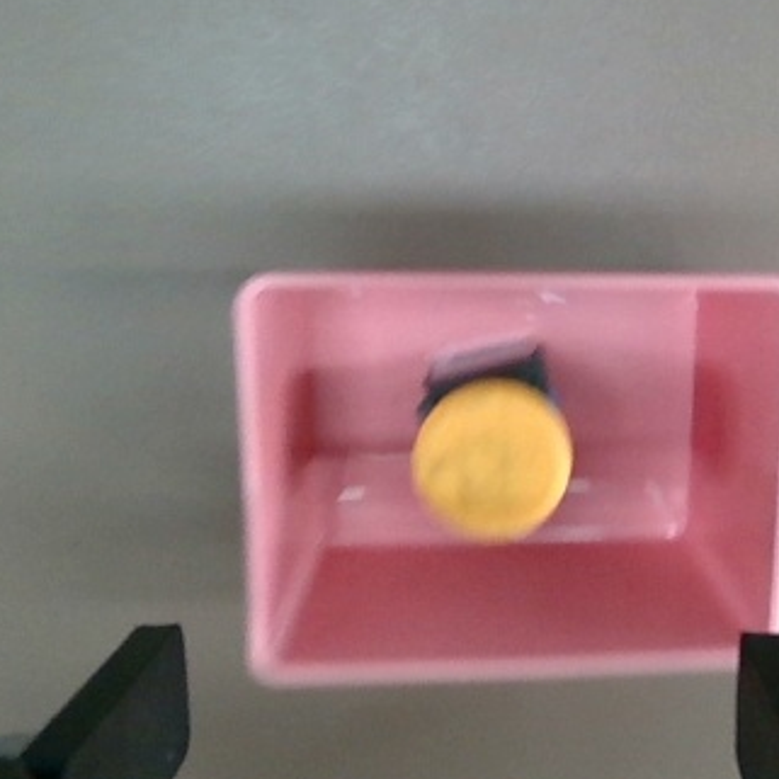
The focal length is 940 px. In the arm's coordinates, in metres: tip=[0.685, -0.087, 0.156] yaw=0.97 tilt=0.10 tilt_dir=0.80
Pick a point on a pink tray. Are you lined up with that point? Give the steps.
Pink tray: at (658, 559)
Going straight down, the gripper lands at: (458, 516)
Error right in the image ≈ 0.067 m
Error up in the image ≈ -0.041 m
Image right, in the arm's axes = (cos(yaw), sin(yaw)) = (cos(0.97), sin(0.97)) = (0.565, 0.825)
Image up, in the arm's axes = (-sin(yaw), cos(yaw)) = (-0.825, 0.565)
Move = error right × image right + error up × image up = 0.067 × (0.565, 0.825) + (-0.041) × (-0.825, 0.565) = (0.072, 0.032) m
Target = tip + move = (0.685, -0.087) + (0.072, 0.032) = (0.757, -0.055) m
Distance to move = √(0.072² + 0.032²) = 0.079 m
Lined up (within 0.02 m)? 0.079 ≥ 0.02, so no
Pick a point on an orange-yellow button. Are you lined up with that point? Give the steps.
Orange-yellow button: at (491, 450)
Going straight down, the gripper lands at: (458, 516)
Error right in the image ≈ 0.008 m
Error up in the image ≈ 0.018 m
Image right, in the arm's axes = (cos(yaw), sin(yaw)) = (cos(0.97), sin(0.97)) = (0.565, 0.825)
Image up, in the arm's axes = (-sin(yaw), cos(yaw)) = (-0.825, 0.565)
Move = error right × image right + error up × image up = 0.008 × (0.565, 0.825) + 0.018 × (-0.825, 0.565) = (-0.010, 0.017) m
Target = tip + move = (0.685, -0.087) + (-0.010, 0.017) = (0.675, -0.070) m
Distance to move = √((-0.010)² + 0.017²) = 0.01972 m
Lined up (within 0.02 m)? 0.01972 < 0.02, so yes
